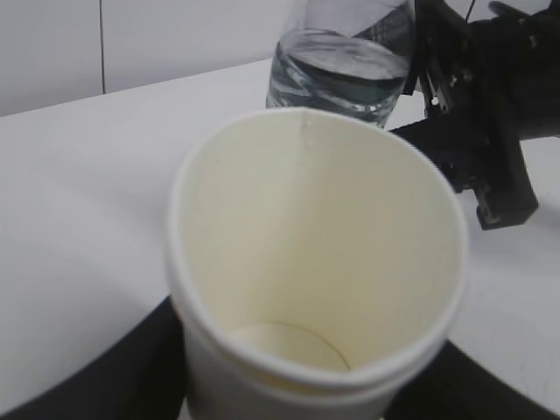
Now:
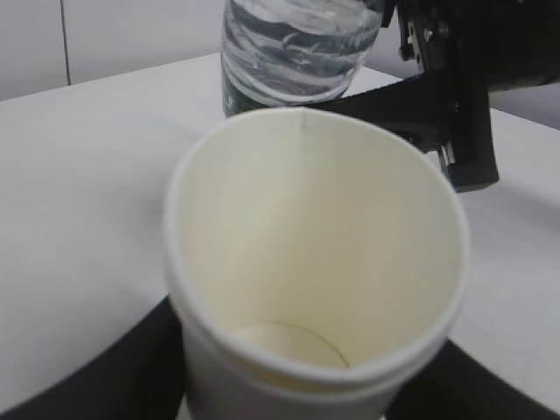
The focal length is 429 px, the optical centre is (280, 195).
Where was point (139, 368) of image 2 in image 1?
on the gripper
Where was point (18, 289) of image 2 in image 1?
[75, 279]
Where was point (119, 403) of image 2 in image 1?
on the gripper
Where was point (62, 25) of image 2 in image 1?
[99, 37]
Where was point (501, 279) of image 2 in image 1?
[524, 283]
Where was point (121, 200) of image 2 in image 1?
[161, 201]
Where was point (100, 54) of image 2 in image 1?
[132, 65]
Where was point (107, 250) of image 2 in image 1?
[152, 246]
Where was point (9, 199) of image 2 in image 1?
[59, 197]
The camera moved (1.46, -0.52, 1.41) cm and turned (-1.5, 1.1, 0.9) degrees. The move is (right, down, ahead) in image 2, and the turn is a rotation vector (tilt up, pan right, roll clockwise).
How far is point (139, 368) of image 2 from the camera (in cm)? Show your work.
In image 1: it moves with the camera, so can't triangulate
Depth by eye ≈ 7.9 cm
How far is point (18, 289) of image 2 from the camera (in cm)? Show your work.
In image 1: (75, 279)
Lens distortion: small
Corrected for the turn = (75, 279) rotated by (1.5, -1.1, -0.9) degrees = (67, 271)
Shift in x = 67 - 18 = 49 px
Pixels from centre = 67 - 280 = -213 px
Depth = (focal length * move right - pixels from centre * move ahead) / shift = (429 * 1.46 - (-213) * 1.41) / 49 = (626.34 - (-300.33)) / 49 = 926.67 / 49 = 18.9 cm
